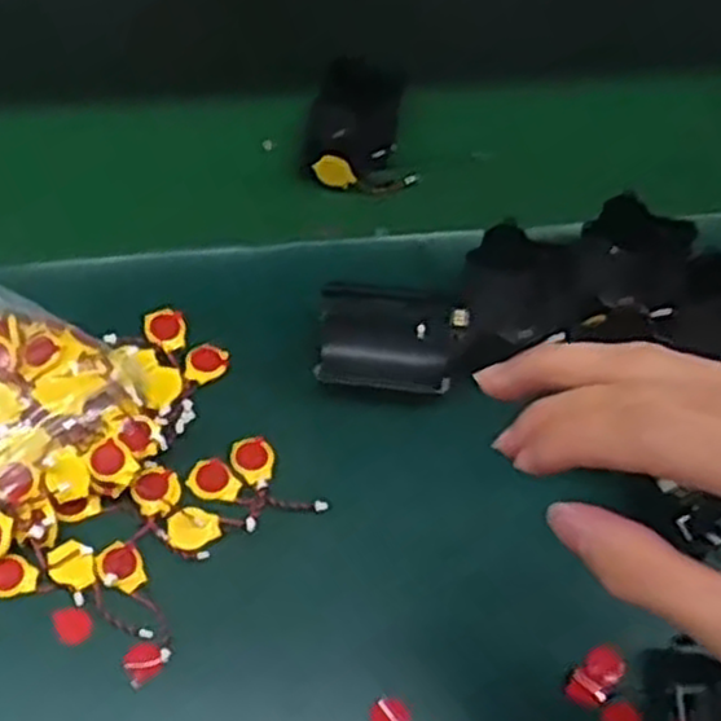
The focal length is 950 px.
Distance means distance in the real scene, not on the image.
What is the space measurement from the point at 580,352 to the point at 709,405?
50mm

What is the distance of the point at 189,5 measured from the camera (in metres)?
1.29

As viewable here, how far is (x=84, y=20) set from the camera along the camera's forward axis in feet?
4.33

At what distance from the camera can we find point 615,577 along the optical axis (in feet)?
0.92

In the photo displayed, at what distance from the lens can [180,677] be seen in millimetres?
388

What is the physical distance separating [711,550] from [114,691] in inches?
9.68

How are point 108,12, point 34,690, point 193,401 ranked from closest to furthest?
point 34,690 → point 193,401 → point 108,12

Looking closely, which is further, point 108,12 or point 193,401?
point 108,12

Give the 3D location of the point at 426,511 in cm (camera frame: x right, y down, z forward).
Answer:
(3.0, 7.1, 43.7)

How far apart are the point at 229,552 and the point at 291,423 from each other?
71 millimetres

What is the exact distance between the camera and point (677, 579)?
0.899 ft

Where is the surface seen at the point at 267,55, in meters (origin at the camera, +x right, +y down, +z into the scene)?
(-0.130, -0.401, 1.330)

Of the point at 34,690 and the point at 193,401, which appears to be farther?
the point at 193,401

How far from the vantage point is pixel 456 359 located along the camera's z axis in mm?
447

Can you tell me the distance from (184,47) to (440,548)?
1054 mm

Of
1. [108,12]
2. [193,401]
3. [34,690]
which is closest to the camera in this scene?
[34,690]

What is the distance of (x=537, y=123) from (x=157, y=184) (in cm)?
25.8

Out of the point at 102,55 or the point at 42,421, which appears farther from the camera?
the point at 102,55

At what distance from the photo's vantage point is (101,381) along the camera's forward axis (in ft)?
1.44

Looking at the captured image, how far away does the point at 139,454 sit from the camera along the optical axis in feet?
1.40

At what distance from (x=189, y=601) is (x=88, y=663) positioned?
0.05 m

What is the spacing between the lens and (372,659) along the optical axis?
0.40 meters

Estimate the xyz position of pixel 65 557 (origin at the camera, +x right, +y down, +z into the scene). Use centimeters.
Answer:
(-13.3, 8.8, 40.9)
